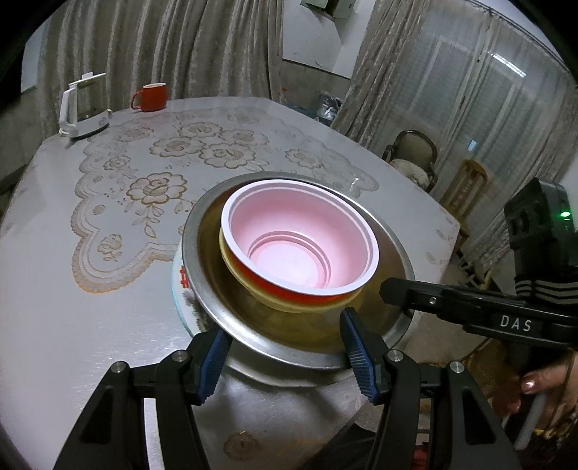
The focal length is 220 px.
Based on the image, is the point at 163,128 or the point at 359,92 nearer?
the point at 163,128

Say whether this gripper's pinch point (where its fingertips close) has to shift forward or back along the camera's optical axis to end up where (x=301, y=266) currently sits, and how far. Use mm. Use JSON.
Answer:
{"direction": "forward", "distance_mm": 40}

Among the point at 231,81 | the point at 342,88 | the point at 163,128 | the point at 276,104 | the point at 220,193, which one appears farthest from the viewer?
the point at 342,88

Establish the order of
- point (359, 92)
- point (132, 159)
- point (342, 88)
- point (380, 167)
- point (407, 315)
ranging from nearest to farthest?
1. point (407, 315)
2. point (132, 159)
3. point (380, 167)
4. point (359, 92)
5. point (342, 88)

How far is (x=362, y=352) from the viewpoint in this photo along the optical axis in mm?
81

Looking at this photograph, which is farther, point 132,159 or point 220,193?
point 132,159

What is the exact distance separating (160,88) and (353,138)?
2315 millimetres

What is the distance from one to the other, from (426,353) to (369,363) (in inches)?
54.77

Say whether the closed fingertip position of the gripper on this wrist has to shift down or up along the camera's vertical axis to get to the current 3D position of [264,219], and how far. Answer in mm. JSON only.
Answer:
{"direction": "up", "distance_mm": 59}

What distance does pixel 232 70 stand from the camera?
1.342 m

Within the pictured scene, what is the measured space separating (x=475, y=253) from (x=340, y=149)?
222.8 centimetres

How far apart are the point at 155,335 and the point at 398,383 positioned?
174mm

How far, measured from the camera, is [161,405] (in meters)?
0.047

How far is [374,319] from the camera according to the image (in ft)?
0.478

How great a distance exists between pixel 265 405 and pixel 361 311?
0.106 metres

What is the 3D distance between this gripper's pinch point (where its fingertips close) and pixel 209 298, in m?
0.049

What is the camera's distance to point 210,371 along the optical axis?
0.075m

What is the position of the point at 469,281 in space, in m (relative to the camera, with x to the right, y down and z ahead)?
(1.828, 0.295, 1.650)

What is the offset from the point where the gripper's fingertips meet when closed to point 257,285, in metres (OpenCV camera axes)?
(-0.015, -0.017, -0.016)

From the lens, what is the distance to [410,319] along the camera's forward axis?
13.2 centimetres

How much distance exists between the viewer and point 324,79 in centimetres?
218.9

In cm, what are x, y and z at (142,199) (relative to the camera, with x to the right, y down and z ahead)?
(-19.4, -7.1, 24.7)

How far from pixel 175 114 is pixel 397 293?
0.685 m

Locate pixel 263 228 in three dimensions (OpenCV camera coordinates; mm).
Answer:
(-19, -18, 172)

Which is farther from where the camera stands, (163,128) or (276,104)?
(276,104)

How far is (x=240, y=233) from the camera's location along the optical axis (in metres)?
0.153

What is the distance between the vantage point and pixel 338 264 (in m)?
0.170
